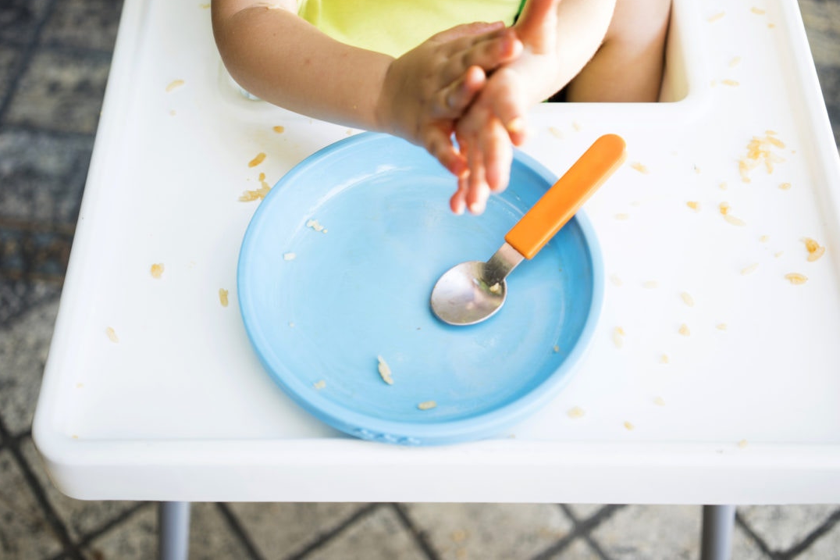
Would the blue plate at column 381, row 285 make it through a 3 inches-wide passage? Format: JSON
Answer: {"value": false}
